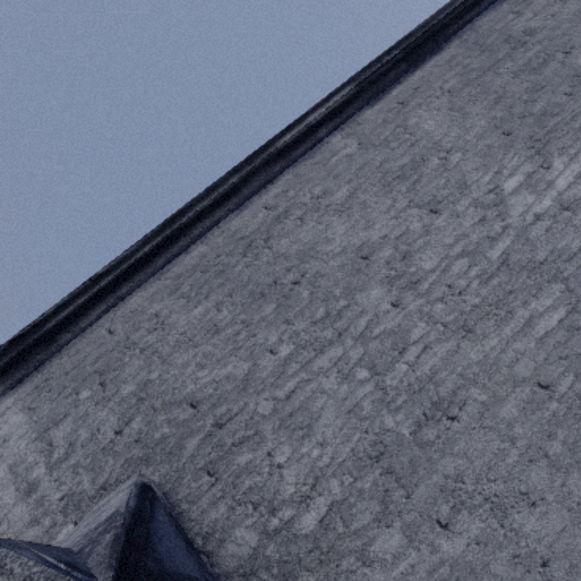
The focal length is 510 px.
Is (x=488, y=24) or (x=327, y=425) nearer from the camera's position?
(x=327, y=425)

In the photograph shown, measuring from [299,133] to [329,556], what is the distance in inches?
139

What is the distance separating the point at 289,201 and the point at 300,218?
0.26m

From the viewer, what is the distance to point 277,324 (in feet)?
12.2

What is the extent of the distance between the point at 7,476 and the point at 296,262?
8.25ft

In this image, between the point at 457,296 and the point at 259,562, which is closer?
the point at 259,562

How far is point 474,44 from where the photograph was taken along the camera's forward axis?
194 inches

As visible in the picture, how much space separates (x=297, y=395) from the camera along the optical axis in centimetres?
330

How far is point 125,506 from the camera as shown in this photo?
2.55 meters

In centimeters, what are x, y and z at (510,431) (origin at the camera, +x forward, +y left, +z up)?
(264, -125, -80)

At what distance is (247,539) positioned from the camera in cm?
285

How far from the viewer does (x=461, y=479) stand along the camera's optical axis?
2591mm

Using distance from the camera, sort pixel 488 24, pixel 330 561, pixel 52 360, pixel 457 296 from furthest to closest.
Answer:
pixel 488 24
pixel 52 360
pixel 457 296
pixel 330 561

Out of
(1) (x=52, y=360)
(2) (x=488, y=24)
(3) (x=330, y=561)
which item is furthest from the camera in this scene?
(2) (x=488, y=24)

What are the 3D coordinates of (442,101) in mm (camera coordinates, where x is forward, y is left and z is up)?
(4568, -1410, 1705)

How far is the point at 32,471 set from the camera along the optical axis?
3.72 m

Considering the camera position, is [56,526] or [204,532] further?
[56,526]

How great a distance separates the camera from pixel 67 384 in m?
4.10

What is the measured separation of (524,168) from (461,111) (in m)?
0.95

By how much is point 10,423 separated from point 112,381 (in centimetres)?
83

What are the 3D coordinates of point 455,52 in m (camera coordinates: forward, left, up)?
(4.94, -1.65, 2.32)

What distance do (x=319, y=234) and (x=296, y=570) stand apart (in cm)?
245

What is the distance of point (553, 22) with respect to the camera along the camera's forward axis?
4703 mm
